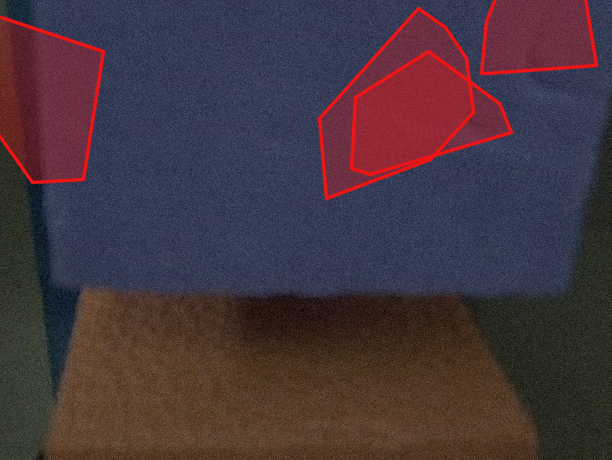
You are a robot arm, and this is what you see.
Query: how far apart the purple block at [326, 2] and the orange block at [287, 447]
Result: about 50 mm
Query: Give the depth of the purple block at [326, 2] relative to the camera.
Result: about 89 mm
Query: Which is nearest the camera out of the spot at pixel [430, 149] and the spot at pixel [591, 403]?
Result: the spot at pixel [430, 149]
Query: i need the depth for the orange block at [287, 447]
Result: about 105 mm
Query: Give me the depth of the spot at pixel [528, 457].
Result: about 112 mm
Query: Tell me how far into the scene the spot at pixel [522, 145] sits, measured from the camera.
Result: about 97 mm
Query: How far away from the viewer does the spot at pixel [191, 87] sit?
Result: about 91 mm
